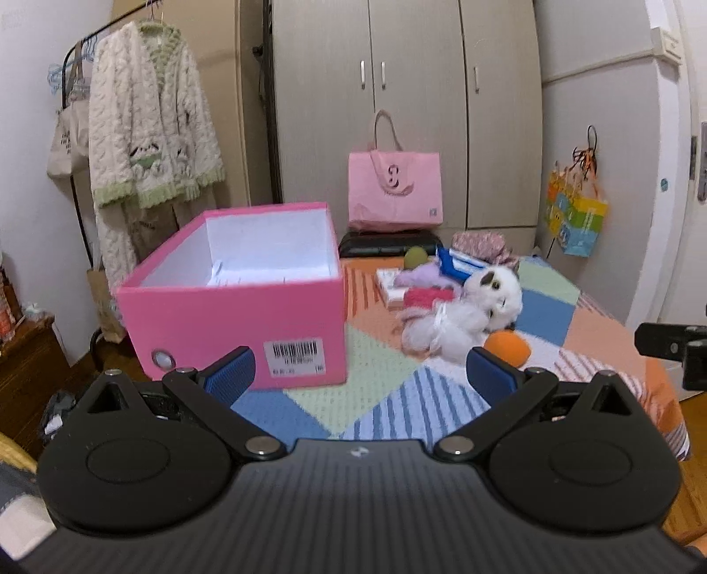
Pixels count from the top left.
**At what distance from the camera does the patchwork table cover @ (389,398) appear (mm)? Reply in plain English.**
The distance between the lens and the patchwork table cover @ (389,398) is 275 millimeters.

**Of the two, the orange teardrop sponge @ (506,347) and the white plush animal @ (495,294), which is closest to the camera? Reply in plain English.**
In the comparison between the orange teardrop sponge @ (506,347) and the white plush animal @ (495,294), the closer to the camera is the orange teardrop sponge.

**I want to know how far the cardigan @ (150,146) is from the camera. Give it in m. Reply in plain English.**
The depth of the cardigan @ (150,146) is 0.812 meters.

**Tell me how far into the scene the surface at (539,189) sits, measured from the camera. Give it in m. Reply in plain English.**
Relative to the camera, the surface at (539,189) sits at a depth of 1.208 meters.

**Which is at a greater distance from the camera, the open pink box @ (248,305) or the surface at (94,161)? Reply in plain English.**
From the camera's viewpoint, the farther of the open pink box @ (248,305) and the surface at (94,161) is the surface at (94,161).

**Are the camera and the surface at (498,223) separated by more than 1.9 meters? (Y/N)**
N

